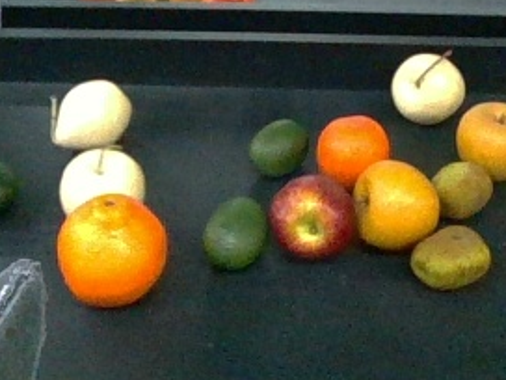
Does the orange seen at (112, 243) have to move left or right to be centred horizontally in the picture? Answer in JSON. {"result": "right"}
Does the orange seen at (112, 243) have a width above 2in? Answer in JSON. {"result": true}
